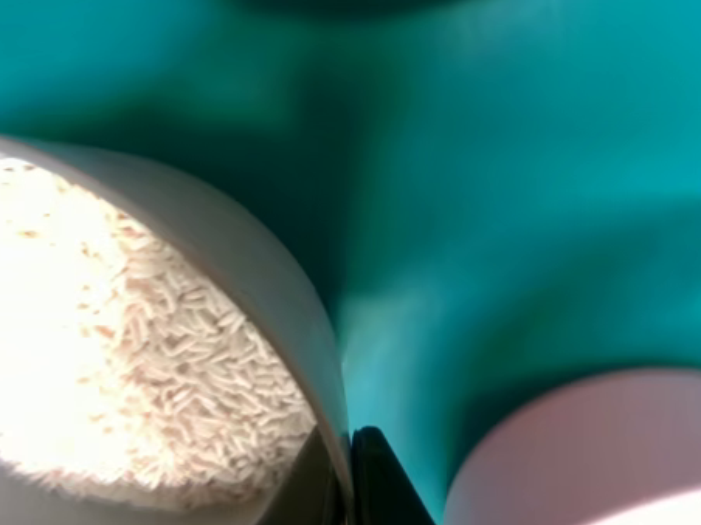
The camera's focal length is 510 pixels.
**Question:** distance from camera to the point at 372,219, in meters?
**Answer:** The point at 372,219 sits about 0.12 meters away.

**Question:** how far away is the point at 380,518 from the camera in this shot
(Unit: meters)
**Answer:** It's 0.06 meters away.

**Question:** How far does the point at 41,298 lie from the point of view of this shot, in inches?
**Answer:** Looks like 4 inches.

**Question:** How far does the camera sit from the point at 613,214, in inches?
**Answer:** 5 inches from the camera.

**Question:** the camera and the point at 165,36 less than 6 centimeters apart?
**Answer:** Nope

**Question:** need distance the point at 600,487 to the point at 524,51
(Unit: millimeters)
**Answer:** It comes to 85 millimeters.

